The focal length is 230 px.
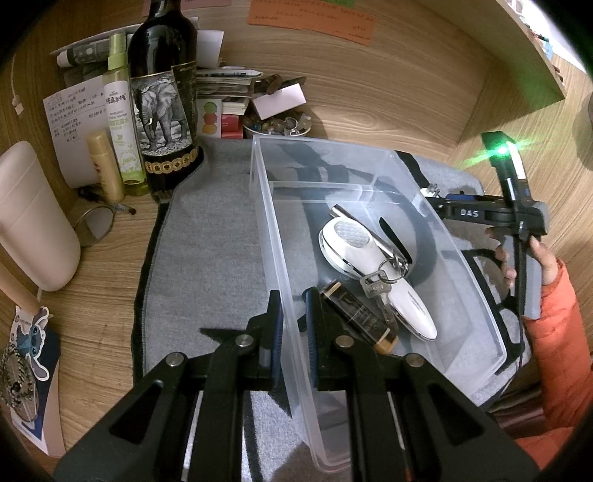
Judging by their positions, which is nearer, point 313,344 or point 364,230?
point 313,344

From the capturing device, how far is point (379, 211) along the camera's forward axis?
0.274m

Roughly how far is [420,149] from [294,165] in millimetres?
396

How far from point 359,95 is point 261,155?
0.296 m

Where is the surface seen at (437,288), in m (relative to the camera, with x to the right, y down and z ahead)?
(0.142, 0.049, 0.194)

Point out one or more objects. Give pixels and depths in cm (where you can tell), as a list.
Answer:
- small beige tube (106,167)
- pale rounded container (33,219)
- green spray bottle (119,111)
- clear plastic bin (274,208)
- dark wine bottle (163,111): 15.5 cm

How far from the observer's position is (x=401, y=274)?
18.9 cm

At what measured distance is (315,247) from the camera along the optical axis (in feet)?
0.742

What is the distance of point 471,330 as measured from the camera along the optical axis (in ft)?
0.484

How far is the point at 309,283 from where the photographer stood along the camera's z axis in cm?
19.9

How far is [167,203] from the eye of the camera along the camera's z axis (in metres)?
0.226

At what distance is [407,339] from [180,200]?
10.40 inches

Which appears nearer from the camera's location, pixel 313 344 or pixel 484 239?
pixel 313 344

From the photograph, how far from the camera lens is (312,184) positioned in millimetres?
261

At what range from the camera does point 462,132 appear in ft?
1.353

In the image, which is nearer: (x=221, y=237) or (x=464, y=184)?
(x=221, y=237)

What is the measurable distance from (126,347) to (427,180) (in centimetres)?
51.2

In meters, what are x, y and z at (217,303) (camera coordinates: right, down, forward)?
(-0.064, 0.051, 0.173)
